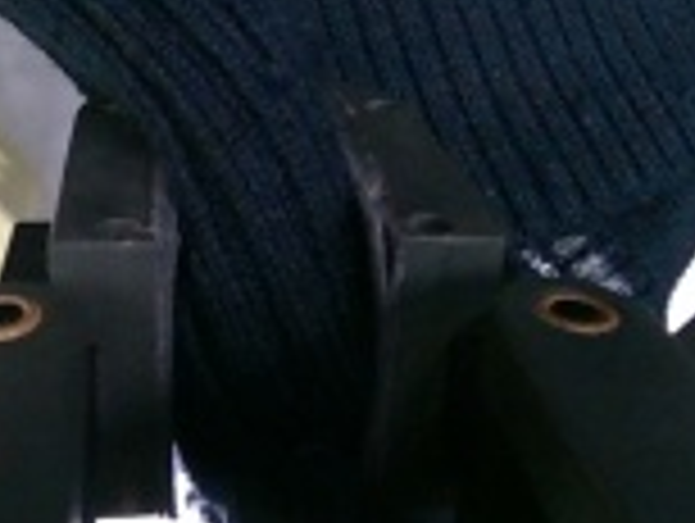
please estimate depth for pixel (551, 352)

0.078 meters

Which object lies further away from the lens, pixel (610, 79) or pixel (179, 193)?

pixel (610, 79)

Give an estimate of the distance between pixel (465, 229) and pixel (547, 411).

0.021 meters

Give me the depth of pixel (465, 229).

0.088 meters

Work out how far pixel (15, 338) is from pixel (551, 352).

0.041 meters

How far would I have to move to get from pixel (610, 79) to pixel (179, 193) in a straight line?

0.078 meters

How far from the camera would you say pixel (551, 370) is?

0.076 meters

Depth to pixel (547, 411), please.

0.072 meters

